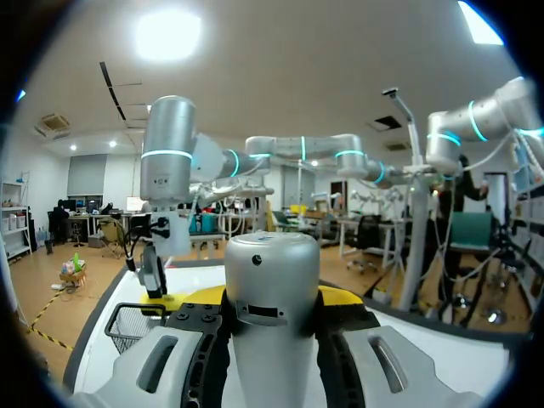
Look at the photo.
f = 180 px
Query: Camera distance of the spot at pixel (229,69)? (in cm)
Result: 164.2
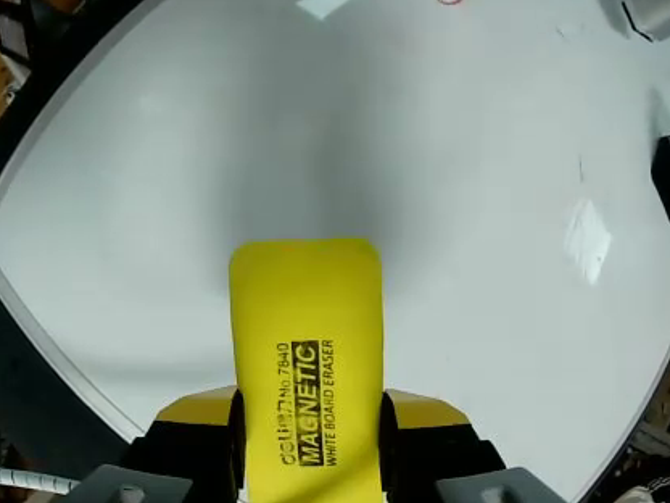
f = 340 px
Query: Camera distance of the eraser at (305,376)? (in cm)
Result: 9.3
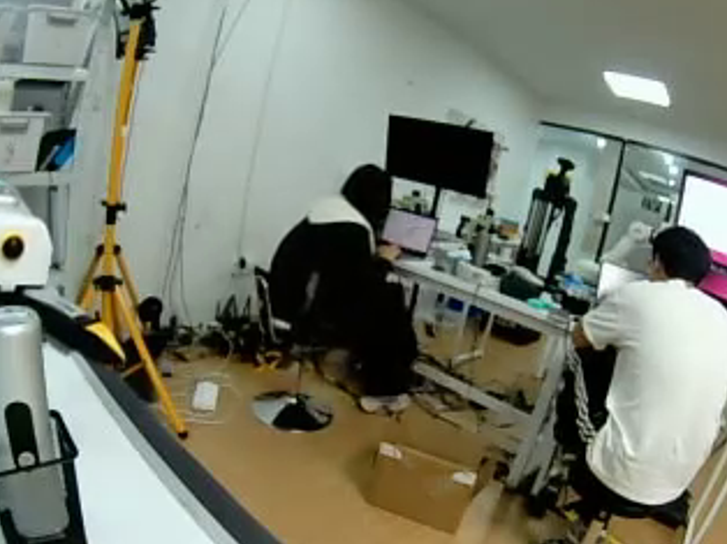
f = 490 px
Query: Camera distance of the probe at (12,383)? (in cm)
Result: 24.2
